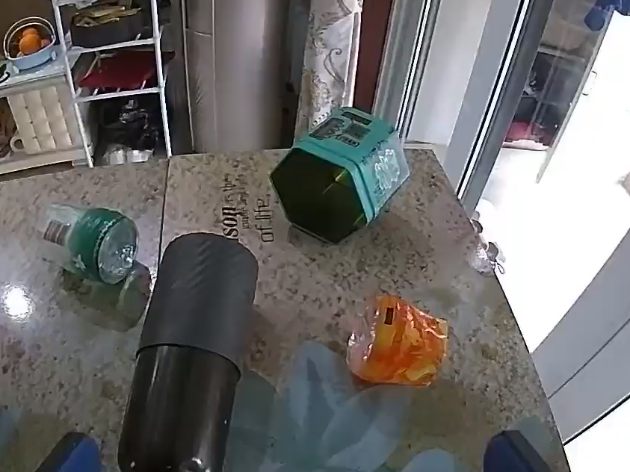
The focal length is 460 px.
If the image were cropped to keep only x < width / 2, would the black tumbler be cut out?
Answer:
No
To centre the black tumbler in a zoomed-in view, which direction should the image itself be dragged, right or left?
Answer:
Right
